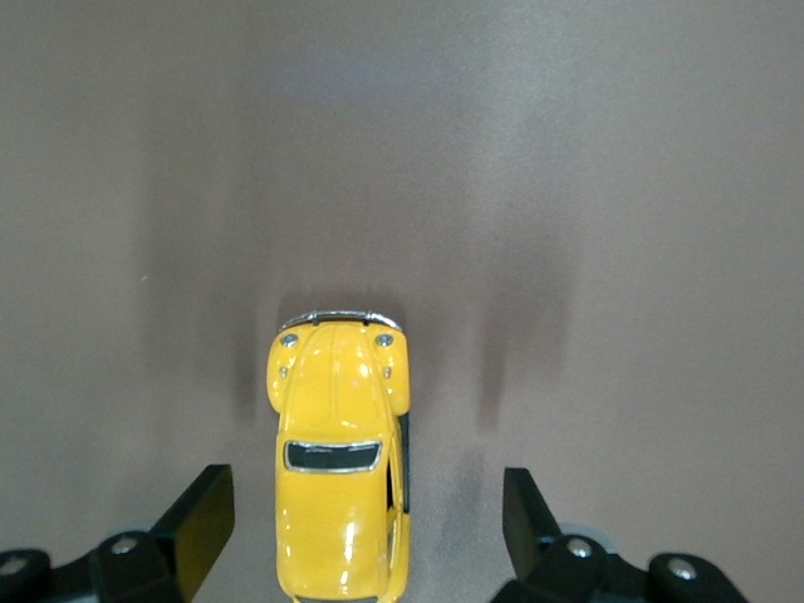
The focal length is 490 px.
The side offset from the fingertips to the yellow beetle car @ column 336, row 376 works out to 1.1 centimeters left.
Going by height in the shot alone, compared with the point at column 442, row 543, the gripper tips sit higher.
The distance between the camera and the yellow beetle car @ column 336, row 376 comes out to 15.2 centimeters.
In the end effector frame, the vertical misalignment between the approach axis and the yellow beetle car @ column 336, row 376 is 3.8 centimeters up.
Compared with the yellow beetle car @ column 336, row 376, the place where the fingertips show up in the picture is lower.
